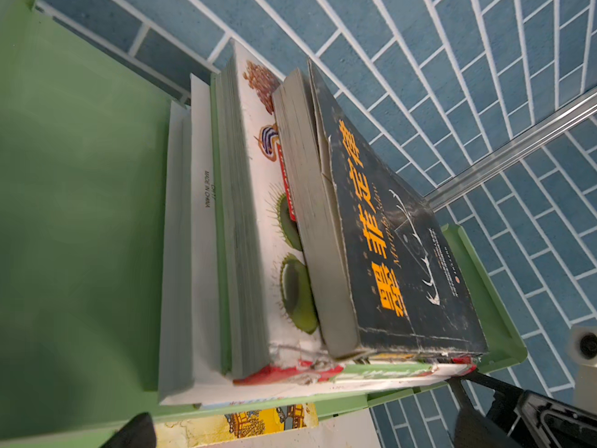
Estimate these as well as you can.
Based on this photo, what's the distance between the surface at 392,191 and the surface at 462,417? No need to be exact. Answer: Around 0.17 m.
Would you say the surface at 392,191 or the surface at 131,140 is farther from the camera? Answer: The surface at 392,191.
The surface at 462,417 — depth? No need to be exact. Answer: Around 0.09 m.
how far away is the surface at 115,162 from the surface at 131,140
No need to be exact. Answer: Around 0.02 m.
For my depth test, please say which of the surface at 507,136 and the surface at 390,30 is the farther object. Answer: The surface at 507,136.
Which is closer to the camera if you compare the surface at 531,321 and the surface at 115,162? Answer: The surface at 115,162.
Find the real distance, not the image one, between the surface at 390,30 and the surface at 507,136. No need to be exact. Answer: Around 0.41 m.
